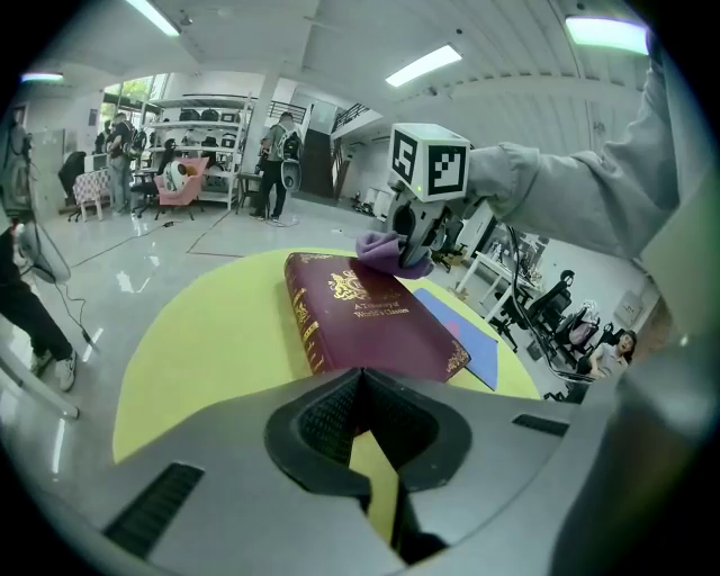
**Can you tell if the surface at column 307, row 243 is more than 1000 mm away from the camera? Return JSON.**
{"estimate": true}

**Compare the depth of the surface at column 414, row 429 and the surface at column 262, row 258. Which is farther? Return JSON.**
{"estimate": "surface at column 262, row 258"}

**How far is the surface at column 461, row 164 from where the picture was taken? Report lengths in millimeters. Return JSON.**
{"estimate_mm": 148}

**Tell me which of the surface at column 475, row 387 and the surface at column 279, row 207 sits nearer to the lens. Return JSON.**
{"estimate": "surface at column 475, row 387"}

**What is the depth value of the surface at column 330, row 159? Report lengths in millimeters. Return JSON.**
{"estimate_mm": 4714}

